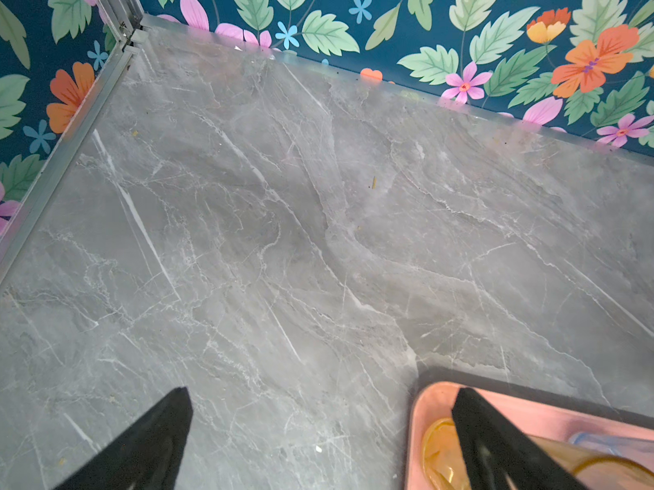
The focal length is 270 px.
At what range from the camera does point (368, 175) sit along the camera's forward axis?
0.33 metres

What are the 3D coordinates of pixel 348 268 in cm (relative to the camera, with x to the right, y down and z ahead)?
(2.2, 2.4, 29.2)

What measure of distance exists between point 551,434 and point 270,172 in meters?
0.38

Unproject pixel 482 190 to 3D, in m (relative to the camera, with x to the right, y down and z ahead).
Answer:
(0.196, -0.064, 0.348)

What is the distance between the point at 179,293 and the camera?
0.857 ft

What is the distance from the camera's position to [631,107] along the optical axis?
37.8 centimetres

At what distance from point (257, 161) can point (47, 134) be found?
0.26 metres

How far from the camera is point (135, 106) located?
31.8 centimetres

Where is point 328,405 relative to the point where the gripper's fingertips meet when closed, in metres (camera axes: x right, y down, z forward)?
(0.002, 0.085, 0.155)

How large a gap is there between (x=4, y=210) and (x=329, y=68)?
1.377ft

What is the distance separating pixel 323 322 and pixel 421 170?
8.41 inches

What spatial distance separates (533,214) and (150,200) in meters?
0.45

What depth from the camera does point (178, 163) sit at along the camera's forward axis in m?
0.30

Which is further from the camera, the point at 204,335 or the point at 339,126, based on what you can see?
the point at 339,126

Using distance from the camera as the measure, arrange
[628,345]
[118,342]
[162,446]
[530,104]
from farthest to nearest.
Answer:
1. [530,104]
2. [628,345]
3. [118,342]
4. [162,446]

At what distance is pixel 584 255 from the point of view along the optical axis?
338 millimetres

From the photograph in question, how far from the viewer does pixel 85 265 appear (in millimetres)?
257

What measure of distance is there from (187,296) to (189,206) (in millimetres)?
89

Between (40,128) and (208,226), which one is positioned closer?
(208,226)

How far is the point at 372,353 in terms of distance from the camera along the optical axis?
268 millimetres

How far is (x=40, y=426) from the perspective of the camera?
215mm

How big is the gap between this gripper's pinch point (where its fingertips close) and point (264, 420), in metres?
0.18

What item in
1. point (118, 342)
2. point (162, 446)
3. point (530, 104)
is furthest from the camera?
point (530, 104)

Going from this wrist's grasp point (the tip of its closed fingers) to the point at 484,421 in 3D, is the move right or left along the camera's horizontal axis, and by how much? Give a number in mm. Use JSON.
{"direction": "right", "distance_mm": 46}

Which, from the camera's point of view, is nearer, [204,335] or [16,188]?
[204,335]

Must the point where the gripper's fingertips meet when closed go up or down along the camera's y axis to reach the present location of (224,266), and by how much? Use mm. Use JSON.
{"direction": "up", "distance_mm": 32}

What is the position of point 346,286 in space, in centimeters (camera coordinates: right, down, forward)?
(1.9, 4.1, 28.5)
